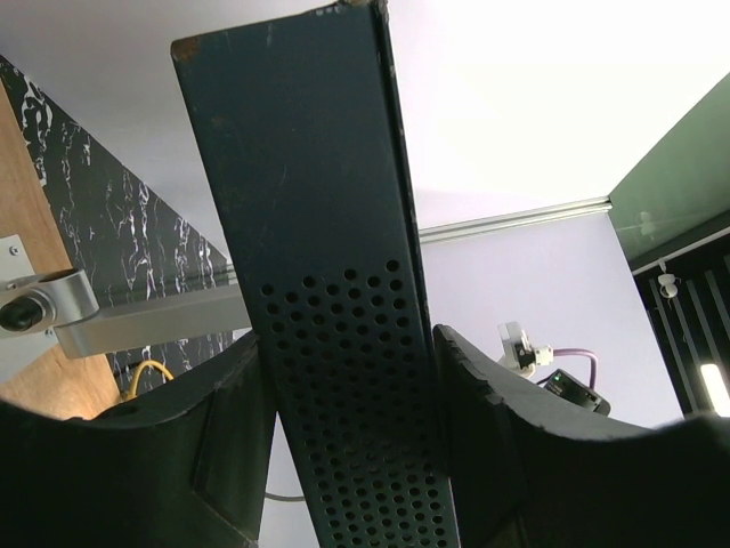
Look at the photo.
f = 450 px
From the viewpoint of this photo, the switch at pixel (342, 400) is 0.116 m away.
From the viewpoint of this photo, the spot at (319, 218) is 0.100 m away.
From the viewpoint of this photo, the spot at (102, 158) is 0.559 m away.
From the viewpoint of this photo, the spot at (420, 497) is 0.128 m away.
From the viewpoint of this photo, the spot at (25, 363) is 0.354 m away.
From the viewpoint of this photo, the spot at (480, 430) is 0.093 m away.
